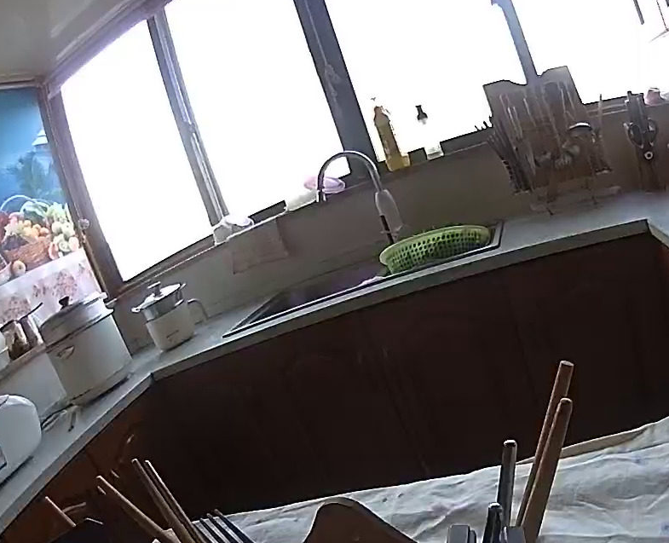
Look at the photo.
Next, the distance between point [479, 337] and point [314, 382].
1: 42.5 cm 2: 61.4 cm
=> 1
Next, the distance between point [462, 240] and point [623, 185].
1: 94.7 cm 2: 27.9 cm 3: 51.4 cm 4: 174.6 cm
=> 3
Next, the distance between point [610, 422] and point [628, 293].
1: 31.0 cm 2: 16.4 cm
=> 1
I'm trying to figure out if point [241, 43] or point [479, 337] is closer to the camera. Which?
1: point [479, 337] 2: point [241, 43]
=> 1
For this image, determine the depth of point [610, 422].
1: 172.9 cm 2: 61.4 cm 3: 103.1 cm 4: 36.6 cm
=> 3
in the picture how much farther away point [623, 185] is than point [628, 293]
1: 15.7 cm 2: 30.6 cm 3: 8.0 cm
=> 2
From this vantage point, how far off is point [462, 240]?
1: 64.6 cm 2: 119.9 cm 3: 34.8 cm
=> 2
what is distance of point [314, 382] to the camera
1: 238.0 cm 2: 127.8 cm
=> 2
